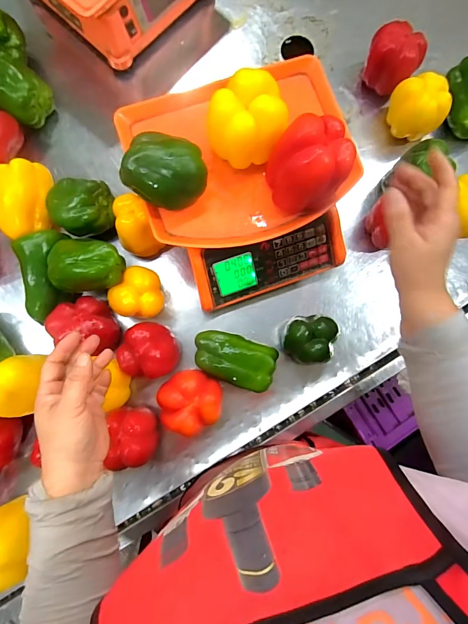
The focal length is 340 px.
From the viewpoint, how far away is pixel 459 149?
0.614 m

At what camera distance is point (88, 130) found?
57.5 centimetres

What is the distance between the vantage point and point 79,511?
0.319 meters

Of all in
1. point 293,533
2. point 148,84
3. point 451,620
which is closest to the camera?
point 451,620

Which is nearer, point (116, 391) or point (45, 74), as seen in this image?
point (116, 391)

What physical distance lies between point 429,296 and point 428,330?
0.035m

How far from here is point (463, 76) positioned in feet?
1.845

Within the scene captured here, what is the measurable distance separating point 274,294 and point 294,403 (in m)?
0.172

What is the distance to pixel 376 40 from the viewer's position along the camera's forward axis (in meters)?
0.532

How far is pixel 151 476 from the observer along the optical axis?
0.513 m

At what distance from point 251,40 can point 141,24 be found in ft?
0.609

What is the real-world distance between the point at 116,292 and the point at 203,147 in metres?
0.223

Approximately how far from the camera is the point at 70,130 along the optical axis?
22.49 inches

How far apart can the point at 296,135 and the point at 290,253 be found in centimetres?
17.5

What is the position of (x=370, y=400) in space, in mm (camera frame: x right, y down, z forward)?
(309, 200, 772)

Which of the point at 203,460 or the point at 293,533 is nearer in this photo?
the point at 293,533

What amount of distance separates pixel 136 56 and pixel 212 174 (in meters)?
0.310

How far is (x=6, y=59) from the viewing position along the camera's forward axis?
0.523m

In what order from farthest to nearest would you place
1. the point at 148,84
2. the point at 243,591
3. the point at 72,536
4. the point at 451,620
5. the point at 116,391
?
the point at 148,84
the point at 116,391
the point at 72,536
the point at 243,591
the point at 451,620

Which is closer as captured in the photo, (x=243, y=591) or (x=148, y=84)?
(x=243, y=591)

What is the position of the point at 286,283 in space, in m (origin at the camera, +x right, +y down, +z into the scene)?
(0.082, -0.044, 0.525)

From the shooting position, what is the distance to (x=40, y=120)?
1.744 ft

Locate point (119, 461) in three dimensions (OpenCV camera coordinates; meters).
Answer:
(-0.142, 0.185, 0.423)
